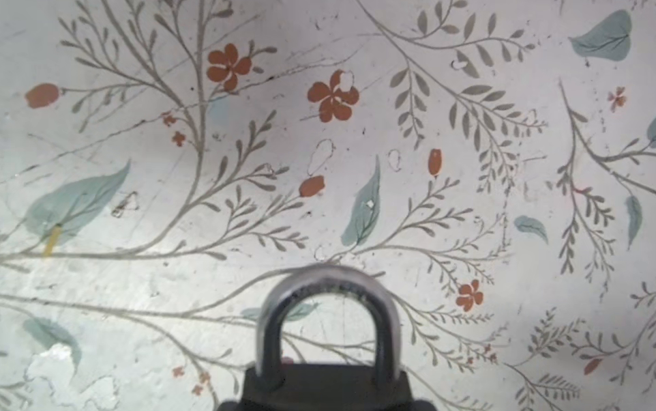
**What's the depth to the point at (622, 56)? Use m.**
0.190 m

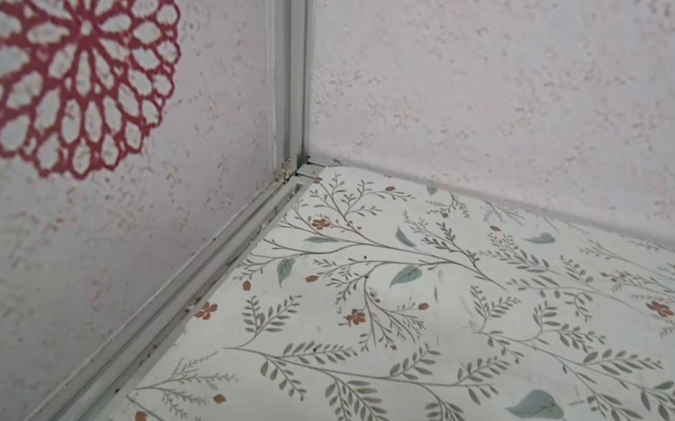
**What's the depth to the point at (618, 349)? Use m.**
0.288 m

